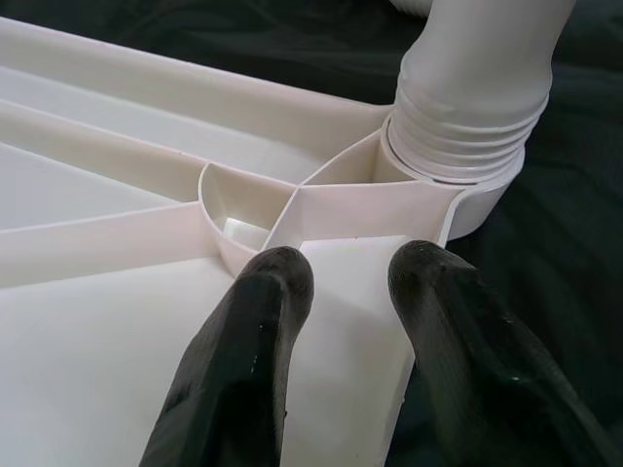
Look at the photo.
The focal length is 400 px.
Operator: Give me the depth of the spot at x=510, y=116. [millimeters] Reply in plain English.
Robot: From the lens, the spot at x=510, y=116 is about 127 mm away.
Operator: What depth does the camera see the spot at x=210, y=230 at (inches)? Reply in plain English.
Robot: Measured from the camera, the spot at x=210, y=230 is 6.1 in away.
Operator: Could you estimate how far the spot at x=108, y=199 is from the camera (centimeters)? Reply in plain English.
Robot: From the lens, the spot at x=108, y=199 is about 19.0 cm away.
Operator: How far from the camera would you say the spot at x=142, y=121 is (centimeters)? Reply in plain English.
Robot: The spot at x=142, y=121 appears at a camera distance of 22.0 cm.
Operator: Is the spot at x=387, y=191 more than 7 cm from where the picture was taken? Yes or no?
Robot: Yes.
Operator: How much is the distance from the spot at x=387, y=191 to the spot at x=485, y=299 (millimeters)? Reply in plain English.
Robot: A straight line from the spot at x=387, y=191 to the spot at x=485, y=299 would be 86 mm long.
